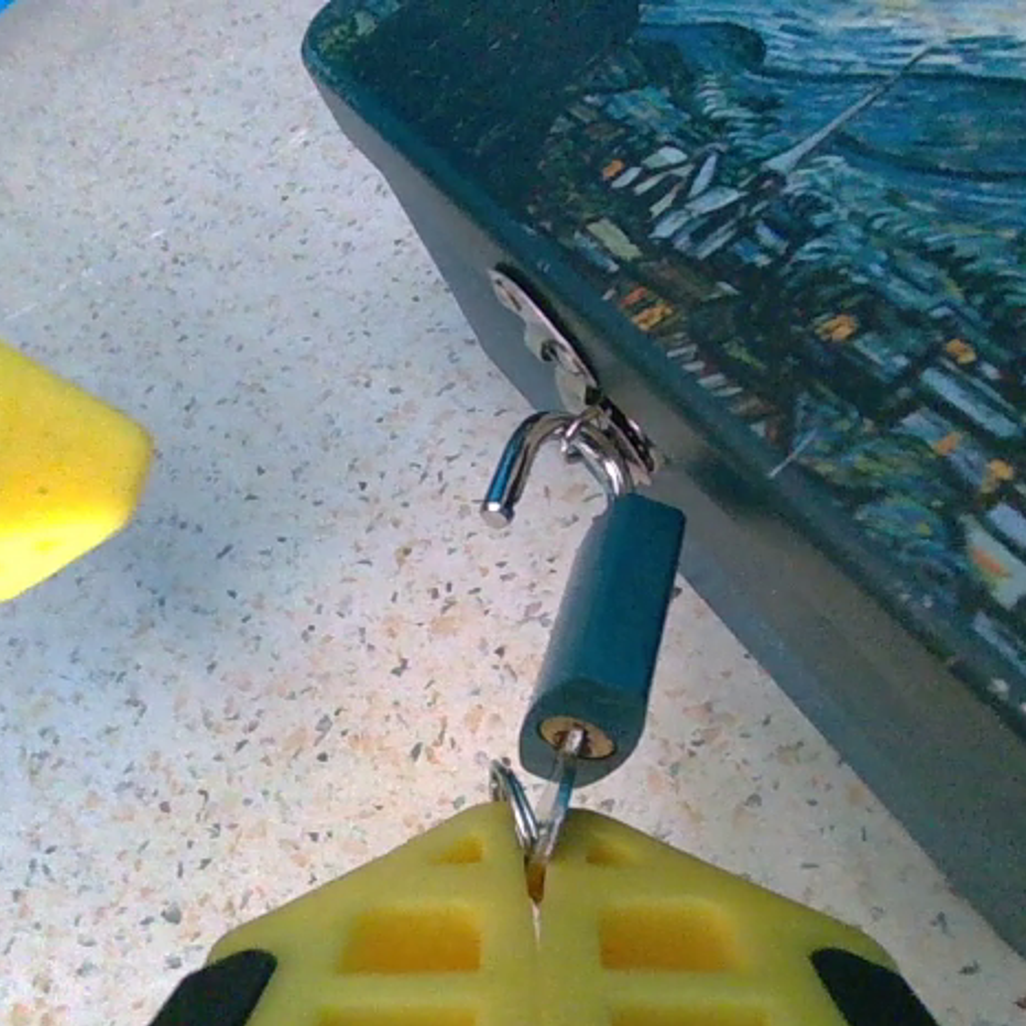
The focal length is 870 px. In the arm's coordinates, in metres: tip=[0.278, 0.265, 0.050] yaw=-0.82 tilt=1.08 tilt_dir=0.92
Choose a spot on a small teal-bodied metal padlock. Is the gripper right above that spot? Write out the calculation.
Small teal-bodied metal padlock: at (606, 624)
Going straight down, the gripper lands at: (629, 925)
Offset right in the image ≈ 0.014 m (measured parallel to the ground, though from here the point appears left of the landing spot)
Offset up in the image ≈ 0.016 m
Image right, in the arm's axes = (cos(yaw), sin(yaw)) = (cos(-0.82), sin(-0.82)) = (0.682, -0.731)
Image up, in the arm's axes = (-sin(yaw), cos(yaw)) = (0.731, 0.682)
Move = offset right × image right + offset up × image up = 0.014 × (0.682, -0.731) + 0.016 × (0.731, 0.682) = (0.021, 0.001) m
Goal = tip + move = (0.278, 0.265) + (0.021, 0.001) = (0.299, 0.266) m
Distance to move = √(0.021² + 0.001²) = 0.021 m
Lined up (within 0.02 m)? 0.021 ≥ 0.02, so no
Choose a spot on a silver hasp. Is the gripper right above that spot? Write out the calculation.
Silver hasp: at (558, 364)
Going straight down, the gripper lands at: (629, 925)
Offset right in the image ≈ 0.009 m (measured parallel to the ground, though from here the point appears left of the landing spot)
Offset up in the image ≈ 0.053 m
Image right, in the arm's axes = (cos(yaw), sin(yaw)) = (cos(-0.82), sin(-0.82)) = (0.682, -0.731)
Image up, in the arm's axes = (-sin(yaw), cos(yaw)) = (0.731, 0.682)
Move = offset right × image right + offset up × image up = 0.009 × (0.682, -0.731) + 0.053 × (0.731, 0.682) = (0.045, 0.030) m
Goal = tip + move = (0.278, 0.265) + (0.045, 0.030) = (0.323, 0.295) m
Distance to move = √(0.045² + 0.030²) = 0.054 m
Lined up (within 0.02 m)? 0.054 ≥ 0.02, so no
